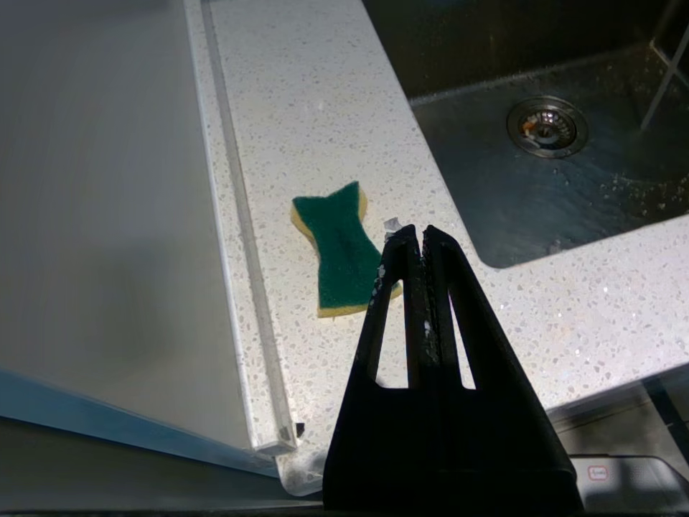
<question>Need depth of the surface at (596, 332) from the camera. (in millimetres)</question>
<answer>315</answer>
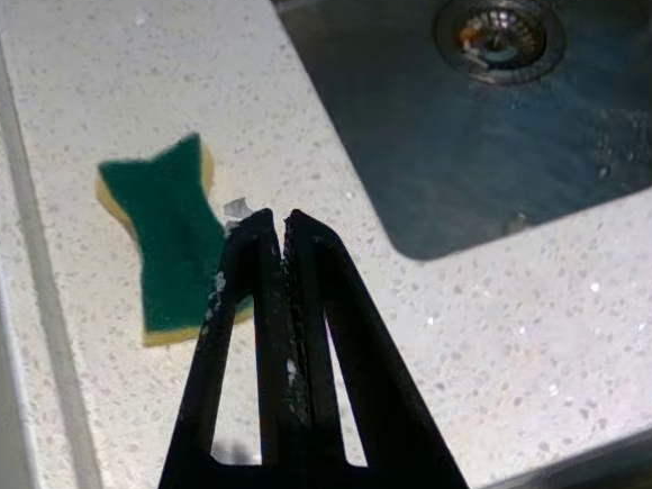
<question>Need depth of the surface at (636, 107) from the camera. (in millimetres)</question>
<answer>700</answer>
